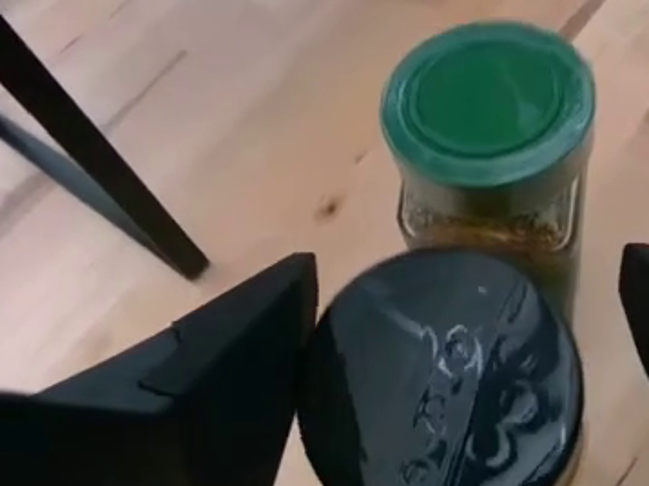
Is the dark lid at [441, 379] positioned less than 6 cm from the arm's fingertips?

Yes

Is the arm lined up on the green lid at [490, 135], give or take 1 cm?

No

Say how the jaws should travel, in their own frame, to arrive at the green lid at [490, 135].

Right 0.5 cm, up 2.3 cm and forward 1.4 cm

